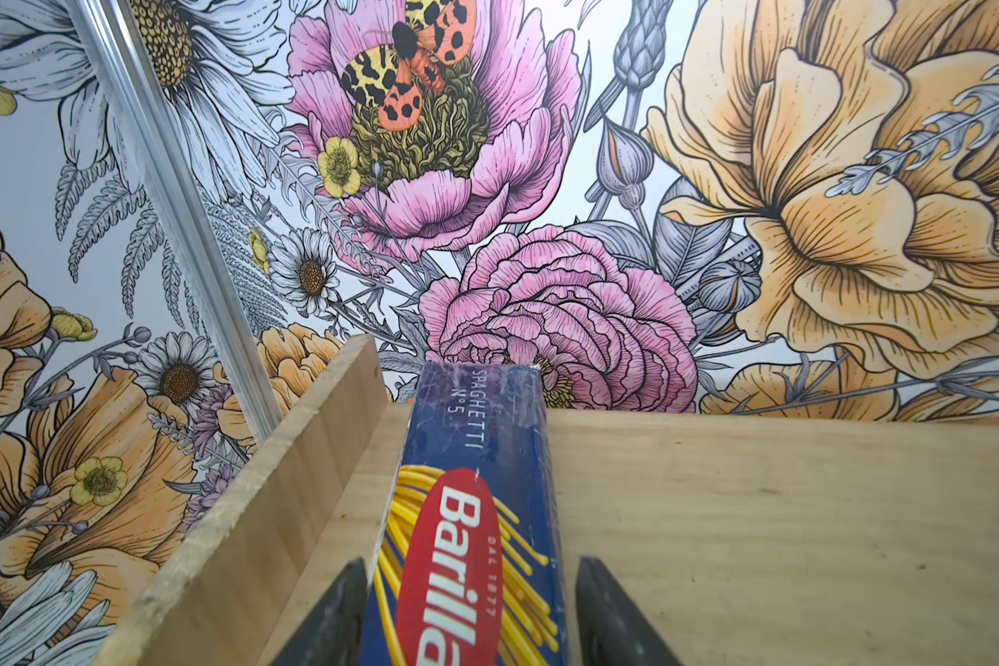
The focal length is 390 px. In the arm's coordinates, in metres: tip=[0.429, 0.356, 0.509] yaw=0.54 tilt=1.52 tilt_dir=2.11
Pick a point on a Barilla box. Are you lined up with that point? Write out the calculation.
Barilla box: at (465, 611)
Going straight down, the gripper lands at: (474, 646)
Gap right in the picture: about -0.002 m
Gap up in the picture: about 0.008 m
Picture right, in the arm's axes = (cos(yaw), sin(yaw)) = (cos(0.54), sin(0.54)) = (0.858, 0.514)
Picture up, in the arm's axes = (-sin(yaw), cos(yaw)) = (-0.514, 0.858)
Move = gap right * picture right + gap up * picture up = -0.002 * (0.858, 0.514) + 0.008 * (-0.514, 0.858) = (-0.006, 0.006) m
New position = tip + move = (0.429, 0.356) + (-0.006, 0.006) = (0.423, 0.362) m
Distance to move = sqrt((-0.006)^2 + 0.006^2) = 0.008 m
Lined up (within 0.02 m)? 0.008 < 0.02, so yes
